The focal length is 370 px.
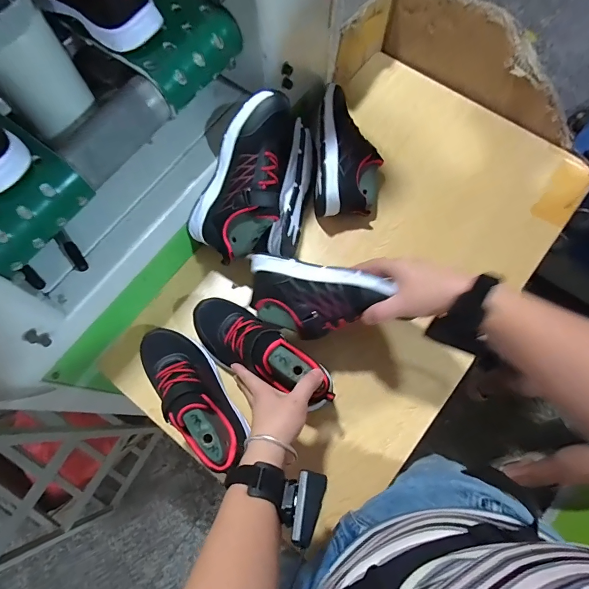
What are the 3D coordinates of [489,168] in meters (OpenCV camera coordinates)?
(0.348, -0.221, 0.696)

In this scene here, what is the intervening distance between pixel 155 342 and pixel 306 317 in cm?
23.4

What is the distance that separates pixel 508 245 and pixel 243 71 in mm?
494

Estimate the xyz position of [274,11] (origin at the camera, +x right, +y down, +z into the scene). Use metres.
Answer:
(-0.026, -0.351, 0.491)

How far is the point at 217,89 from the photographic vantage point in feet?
1.947

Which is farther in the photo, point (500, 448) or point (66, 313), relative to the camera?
point (500, 448)

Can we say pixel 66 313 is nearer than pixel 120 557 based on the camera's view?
Yes

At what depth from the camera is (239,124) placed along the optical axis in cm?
53.0

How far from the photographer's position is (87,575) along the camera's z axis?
1102mm

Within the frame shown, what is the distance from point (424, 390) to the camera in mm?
570

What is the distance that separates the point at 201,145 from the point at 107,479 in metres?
1.046

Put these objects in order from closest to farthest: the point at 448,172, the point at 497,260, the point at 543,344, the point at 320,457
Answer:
the point at 543,344, the point at 320,457, the point at 497,260, the point at 448,172

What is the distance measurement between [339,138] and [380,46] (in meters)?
0.290

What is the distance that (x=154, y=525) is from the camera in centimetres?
118.7

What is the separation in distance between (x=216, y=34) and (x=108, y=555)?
1424 mm

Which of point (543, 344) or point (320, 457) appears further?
point (320, 457)

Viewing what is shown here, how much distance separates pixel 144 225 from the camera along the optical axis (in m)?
0.549

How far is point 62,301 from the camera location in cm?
49.4

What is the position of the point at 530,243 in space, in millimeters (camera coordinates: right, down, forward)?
(385, -79, 630)

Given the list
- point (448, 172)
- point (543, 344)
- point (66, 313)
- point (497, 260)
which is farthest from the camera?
point (448, 172)

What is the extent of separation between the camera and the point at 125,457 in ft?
3.743

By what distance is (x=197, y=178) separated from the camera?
21.94 inches

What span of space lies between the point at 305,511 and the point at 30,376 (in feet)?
1.280
